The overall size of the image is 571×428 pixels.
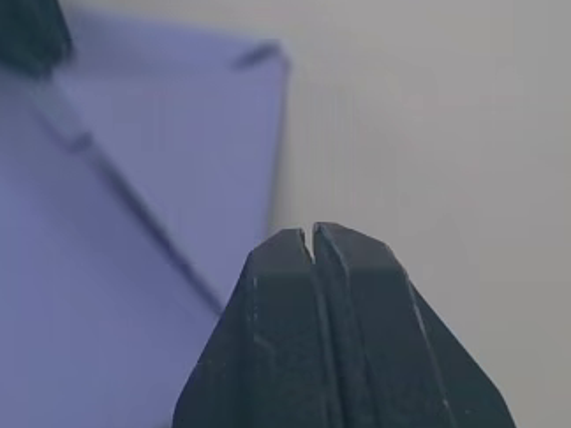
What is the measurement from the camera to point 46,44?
0.15 metres

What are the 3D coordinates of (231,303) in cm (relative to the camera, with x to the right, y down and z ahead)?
(-0.6, 1.0, 7.7)

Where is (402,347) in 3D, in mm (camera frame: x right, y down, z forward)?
(11, 13, 68)

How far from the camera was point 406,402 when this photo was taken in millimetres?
63

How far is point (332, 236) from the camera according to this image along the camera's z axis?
0.274ft

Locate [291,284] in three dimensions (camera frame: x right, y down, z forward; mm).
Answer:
(1, 7, 74)

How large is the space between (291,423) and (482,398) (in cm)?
1.9

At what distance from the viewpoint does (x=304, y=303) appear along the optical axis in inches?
2.83

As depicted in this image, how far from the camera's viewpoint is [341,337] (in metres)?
0.07

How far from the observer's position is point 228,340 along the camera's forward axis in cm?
7.2

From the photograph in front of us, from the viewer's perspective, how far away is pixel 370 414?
0.06 metres

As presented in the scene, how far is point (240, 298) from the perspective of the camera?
2.98 inches

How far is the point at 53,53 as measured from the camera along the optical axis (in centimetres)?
15.6
